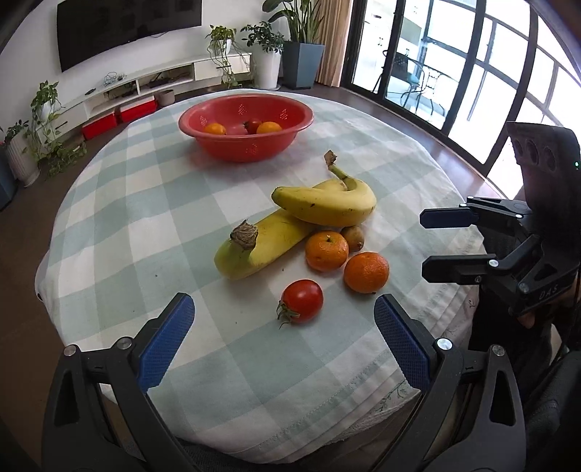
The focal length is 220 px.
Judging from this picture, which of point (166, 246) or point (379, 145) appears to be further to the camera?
point (379, 145)

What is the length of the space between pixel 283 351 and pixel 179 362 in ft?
0.261

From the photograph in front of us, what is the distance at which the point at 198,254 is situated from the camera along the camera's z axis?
0.199m

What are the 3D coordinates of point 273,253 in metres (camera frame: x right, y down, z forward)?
(-0.007, 0.017, 0.177)

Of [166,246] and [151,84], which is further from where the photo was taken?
[151,84]

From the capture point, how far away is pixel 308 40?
158.6 centimetres

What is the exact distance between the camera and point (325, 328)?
6.43 inches

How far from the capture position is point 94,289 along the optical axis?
157 mm

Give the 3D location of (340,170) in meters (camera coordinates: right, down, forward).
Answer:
(0.075, -0.081, 0.277)

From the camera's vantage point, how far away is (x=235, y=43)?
1487 millimetres

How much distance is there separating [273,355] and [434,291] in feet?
0.550

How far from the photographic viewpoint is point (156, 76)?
141.5cm

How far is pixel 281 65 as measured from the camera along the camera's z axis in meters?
1.911

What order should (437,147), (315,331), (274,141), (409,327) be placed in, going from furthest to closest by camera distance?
(437,147), (274,141), (315,331), (409,327)

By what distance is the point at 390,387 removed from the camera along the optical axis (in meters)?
0.127

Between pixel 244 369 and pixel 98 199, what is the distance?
28.4 centimetres

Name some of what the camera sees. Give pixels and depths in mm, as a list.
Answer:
- tomato (302, 300): 153 mm
- checked cloth (145, 203): 232 mm

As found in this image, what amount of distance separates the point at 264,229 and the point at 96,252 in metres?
0.191
